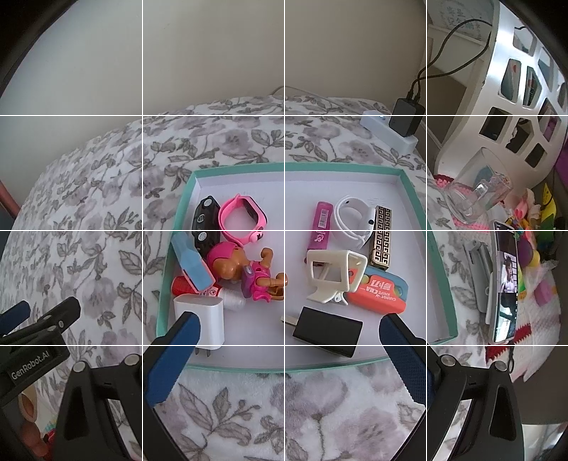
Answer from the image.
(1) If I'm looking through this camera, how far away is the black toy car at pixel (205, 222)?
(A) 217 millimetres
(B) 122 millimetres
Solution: (A) 217 millimetres
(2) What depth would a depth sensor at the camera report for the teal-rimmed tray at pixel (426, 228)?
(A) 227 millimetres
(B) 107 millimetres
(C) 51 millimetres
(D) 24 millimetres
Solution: (A) 227 millimetres
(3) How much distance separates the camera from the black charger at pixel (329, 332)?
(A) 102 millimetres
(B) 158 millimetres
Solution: (B) 158 millimetres
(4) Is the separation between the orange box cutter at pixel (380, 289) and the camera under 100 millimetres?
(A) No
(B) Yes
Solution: (A) No
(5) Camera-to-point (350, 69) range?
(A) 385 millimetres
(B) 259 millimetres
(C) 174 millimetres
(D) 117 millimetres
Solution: (A) 385 millimetres
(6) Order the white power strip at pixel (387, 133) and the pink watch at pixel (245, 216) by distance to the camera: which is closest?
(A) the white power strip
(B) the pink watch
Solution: (B) the pink watch
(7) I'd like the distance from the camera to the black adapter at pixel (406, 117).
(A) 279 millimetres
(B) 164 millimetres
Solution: (A) 279 millimetres
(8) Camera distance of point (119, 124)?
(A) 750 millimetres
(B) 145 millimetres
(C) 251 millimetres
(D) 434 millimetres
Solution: (D) 434 millimetres
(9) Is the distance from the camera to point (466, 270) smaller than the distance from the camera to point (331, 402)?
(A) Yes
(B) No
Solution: (B) No
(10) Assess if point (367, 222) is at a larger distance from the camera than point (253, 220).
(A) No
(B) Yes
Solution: (A) No
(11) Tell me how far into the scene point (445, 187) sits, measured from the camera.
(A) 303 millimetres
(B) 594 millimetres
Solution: (A) 303 millimetres
